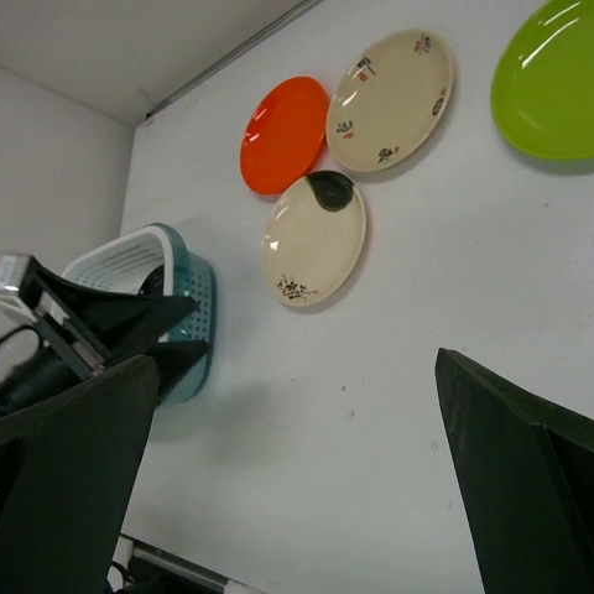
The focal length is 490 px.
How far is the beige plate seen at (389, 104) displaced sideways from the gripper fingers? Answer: Right: 0.085 m.
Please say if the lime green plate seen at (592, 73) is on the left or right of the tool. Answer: Right.
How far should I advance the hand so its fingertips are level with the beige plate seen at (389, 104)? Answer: 0.394 m.
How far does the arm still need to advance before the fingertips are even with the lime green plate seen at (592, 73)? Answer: 0.285 m.
